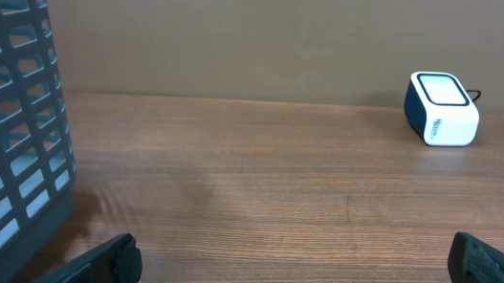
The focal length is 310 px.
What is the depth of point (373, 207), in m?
0.364
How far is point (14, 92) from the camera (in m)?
0.237
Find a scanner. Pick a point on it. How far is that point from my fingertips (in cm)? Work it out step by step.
Where the fingertips would meet: at (292, 249), depth: about 9.5 cm
Scanner: at (440, 110), depth: about 47.9 cm
Ahead = object depth - fingertip depth = 47.9 - 9.5 = 38.4 cm
Right of the fingertips: about 22.4 cm
Down from the fingertips: about -8.0 cm
Straight-line distance = sqrt(ahead^2 + right^2 + down^2) = sqrt(38.4^2 + 22.4^2 + (-8.0)^2) = 45.2 cm
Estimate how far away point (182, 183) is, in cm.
38.3
